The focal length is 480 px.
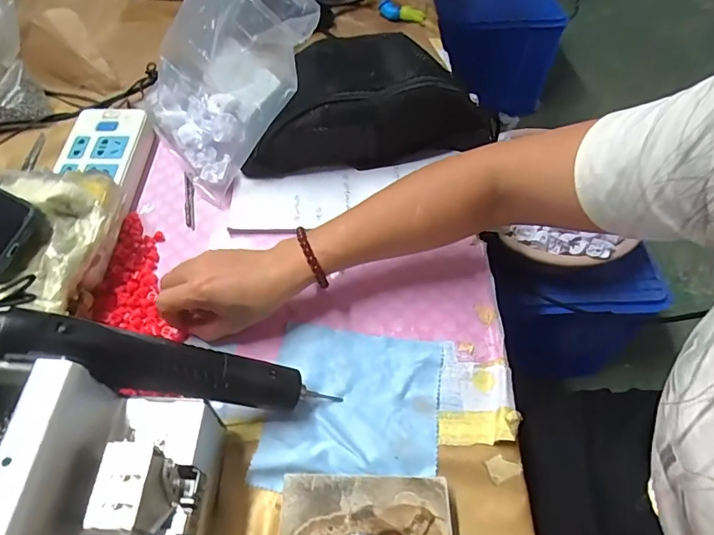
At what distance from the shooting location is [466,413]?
1.296 ft

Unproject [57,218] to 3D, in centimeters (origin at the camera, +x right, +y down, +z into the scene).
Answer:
(-26.5, -4.3, 41.7)

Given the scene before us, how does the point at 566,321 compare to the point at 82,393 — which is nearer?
the point at 82,393

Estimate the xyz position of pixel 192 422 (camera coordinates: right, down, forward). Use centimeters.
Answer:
(-10.7, 10.0, 31.0)

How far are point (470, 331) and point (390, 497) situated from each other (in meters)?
0.163

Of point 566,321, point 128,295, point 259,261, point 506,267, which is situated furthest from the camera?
point 566,321

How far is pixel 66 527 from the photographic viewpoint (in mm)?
270

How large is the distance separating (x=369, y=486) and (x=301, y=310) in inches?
6.52

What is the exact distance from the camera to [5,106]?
1.946 ft

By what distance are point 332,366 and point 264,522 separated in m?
0.126

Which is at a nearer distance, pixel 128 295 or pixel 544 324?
pixel 128 295

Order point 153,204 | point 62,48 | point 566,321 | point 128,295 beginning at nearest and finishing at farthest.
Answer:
point 128,295 < point 153,204 < point 62,48 < point 566,321

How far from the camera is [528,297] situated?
91.3cm

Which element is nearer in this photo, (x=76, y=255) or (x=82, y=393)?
(x=82, y=393)

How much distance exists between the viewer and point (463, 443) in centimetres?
38.1

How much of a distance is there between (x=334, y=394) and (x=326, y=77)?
1.111 feet

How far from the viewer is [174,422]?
309 millimetres

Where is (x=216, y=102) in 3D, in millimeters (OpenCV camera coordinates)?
(-168, -197, 560)

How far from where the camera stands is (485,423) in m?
0.392

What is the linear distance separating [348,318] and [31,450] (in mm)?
256

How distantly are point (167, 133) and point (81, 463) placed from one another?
411 mm

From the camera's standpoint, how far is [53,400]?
0.814 feet

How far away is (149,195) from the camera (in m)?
0.538
